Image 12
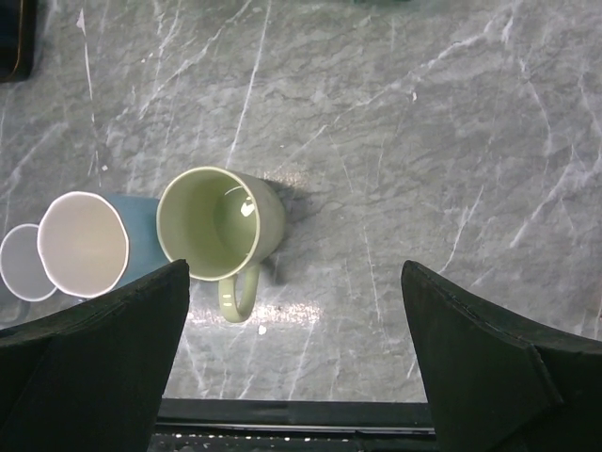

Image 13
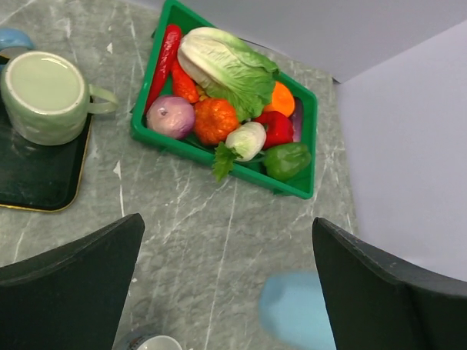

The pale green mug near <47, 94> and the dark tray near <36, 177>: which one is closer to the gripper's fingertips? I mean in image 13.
the pale green mug
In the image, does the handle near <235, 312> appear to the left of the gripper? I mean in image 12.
yes
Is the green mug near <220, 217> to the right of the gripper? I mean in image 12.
no
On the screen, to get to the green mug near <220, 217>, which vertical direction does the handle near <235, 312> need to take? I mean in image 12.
up
